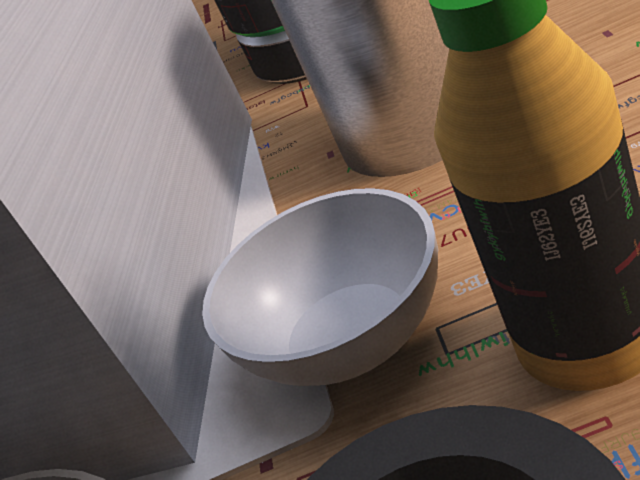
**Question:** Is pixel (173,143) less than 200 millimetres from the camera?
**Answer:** No

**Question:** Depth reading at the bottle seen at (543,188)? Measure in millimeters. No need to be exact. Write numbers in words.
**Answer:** Two hundred fifty-eight millimetres

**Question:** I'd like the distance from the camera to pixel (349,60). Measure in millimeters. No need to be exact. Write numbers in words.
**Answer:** Four hundred fifteen millimetres

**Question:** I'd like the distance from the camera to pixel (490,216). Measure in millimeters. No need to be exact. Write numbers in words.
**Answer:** Two hundred seventy-two millimetres

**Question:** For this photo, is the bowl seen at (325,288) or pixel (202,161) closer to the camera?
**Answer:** The bowl seen at (325,288)

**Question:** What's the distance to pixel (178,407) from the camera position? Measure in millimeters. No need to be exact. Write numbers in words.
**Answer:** Three hundred forty-nine millimetres

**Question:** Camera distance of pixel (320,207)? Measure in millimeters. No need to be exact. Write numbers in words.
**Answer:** Three hundred eighty-seven millimetres

